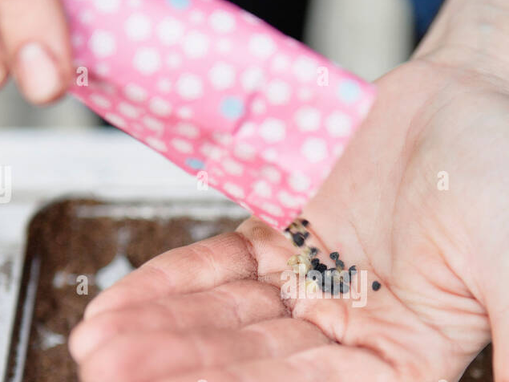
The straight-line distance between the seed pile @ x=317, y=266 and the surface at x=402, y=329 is 0.033m.
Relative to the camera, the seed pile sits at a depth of 0.324m.
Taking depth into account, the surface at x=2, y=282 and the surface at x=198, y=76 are 0.125m apart.
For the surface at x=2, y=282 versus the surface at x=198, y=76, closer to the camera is the surface at x=198, y=76.
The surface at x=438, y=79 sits 0.333m from the camera.
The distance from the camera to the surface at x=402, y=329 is 0.304m.
